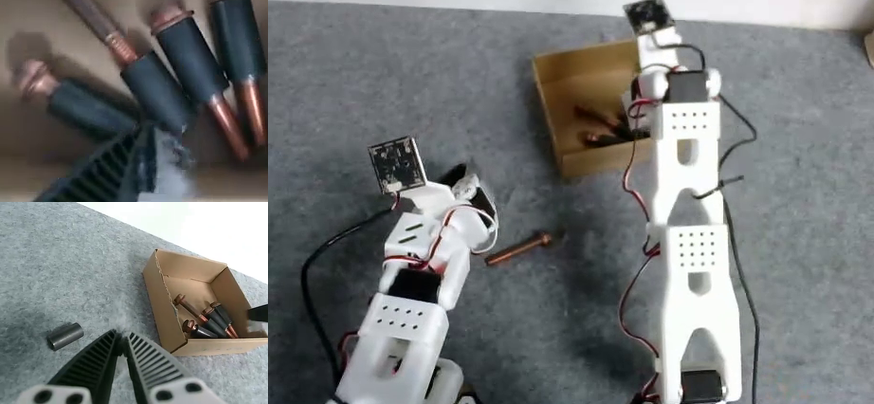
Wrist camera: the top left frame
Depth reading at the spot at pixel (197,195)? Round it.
15 centimetres
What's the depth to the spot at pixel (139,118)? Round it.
19 centimetres
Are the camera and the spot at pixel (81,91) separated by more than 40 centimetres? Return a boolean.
false
